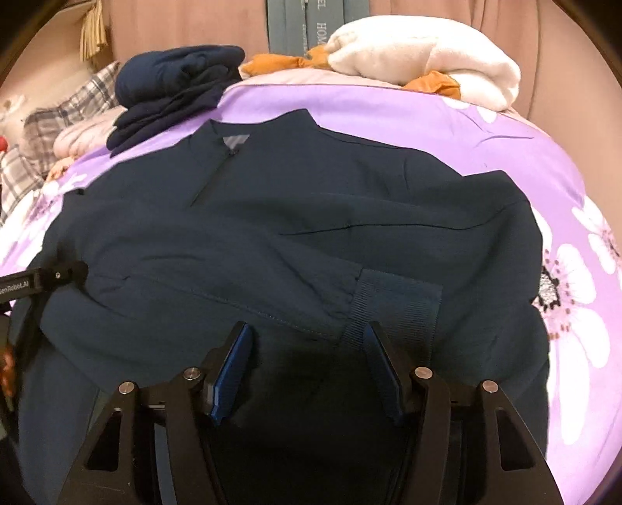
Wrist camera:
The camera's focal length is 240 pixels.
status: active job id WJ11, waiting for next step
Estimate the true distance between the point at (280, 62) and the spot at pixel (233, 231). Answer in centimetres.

The straight-line distance between the point at (280, 62) and the spot at pixel (233, 231) is 71.0 cm.

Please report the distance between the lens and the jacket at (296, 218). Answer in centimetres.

Seen from the camera, the jacket at (296, 218) lies at a depth of 17.0 cm.

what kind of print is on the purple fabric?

it has big white and pale pink flowers on it.

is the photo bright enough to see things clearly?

yes, it's lit well enough to see things clearly, though the dark fabric hides some detail.

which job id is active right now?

the active job id is WJ11.

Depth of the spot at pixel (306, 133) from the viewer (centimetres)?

The range from the camera to the spot at pixel (306, 133) is 26.2 cm.

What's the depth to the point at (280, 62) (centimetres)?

The range from the camera to the point at (280, 62) is 54.0 cm.

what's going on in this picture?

a dark navy garment is laid out on a bed with a purple floral cover, with gripper jaws reaching in from the bottom and folded fabrics further back.

